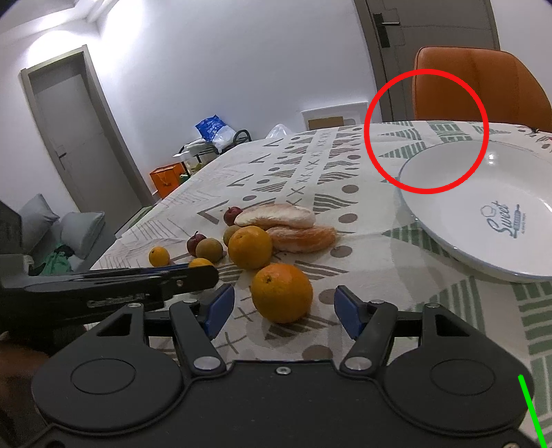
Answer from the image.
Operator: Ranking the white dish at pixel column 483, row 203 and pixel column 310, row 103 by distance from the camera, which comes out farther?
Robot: Pixel column 310, row 103
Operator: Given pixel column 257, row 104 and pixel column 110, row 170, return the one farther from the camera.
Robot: Pixel column 110, row 170
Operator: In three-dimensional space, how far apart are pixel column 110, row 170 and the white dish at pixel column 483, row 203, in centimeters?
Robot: 291 centimetres
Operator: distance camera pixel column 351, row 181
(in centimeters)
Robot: 29 centimetres
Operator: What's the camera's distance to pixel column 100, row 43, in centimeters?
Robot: 164 centimetres
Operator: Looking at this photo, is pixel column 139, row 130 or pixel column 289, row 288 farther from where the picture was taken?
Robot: Pixel column 139, row 130
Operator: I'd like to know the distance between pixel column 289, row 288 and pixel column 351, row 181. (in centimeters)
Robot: 17 centimetres
